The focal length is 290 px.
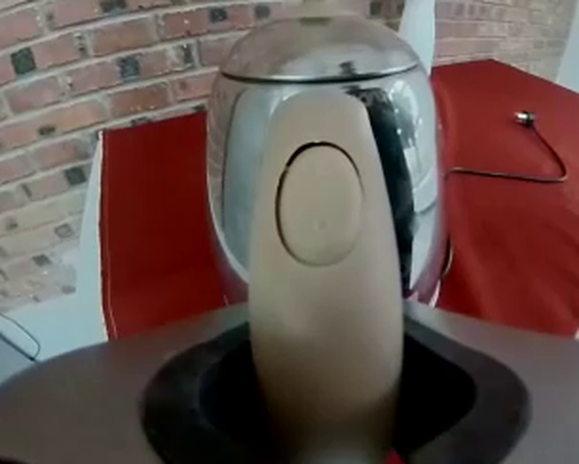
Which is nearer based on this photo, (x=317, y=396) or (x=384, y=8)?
(x=317, y=396)

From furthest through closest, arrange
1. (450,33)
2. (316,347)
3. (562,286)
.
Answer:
(450,33) → (562,286) → (316,347)

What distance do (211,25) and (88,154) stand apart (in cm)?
34.5

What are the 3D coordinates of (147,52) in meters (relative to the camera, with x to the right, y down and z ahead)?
(-0.260, -0.295, 0.412)

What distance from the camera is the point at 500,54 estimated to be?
775 mm

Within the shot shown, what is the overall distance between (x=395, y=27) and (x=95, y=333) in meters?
0.795

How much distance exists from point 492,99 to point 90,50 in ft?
2.715

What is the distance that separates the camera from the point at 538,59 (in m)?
0.912

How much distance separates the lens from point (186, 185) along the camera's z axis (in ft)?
1.215

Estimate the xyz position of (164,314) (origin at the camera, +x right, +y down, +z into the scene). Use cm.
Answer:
(-11.0, 7.6, 25.4)

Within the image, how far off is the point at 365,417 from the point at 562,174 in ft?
1.603

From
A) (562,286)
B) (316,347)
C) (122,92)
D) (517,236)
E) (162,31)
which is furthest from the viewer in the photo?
(122,92)

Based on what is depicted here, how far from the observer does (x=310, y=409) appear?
0.077 meters

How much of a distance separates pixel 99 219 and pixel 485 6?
1.134 meters

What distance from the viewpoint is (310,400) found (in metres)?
0.076

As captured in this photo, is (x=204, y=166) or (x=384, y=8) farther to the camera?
(x=384, y=8)

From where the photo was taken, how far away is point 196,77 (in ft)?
1.572

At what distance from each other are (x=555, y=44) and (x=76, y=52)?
195.2 centimetres

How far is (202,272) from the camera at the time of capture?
282mm

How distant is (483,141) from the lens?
40.0 centimetres

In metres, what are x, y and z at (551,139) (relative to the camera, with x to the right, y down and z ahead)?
(0.490, -0.143, 0.389)

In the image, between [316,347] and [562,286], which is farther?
[562,286]

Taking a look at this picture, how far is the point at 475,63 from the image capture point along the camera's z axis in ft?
2.286
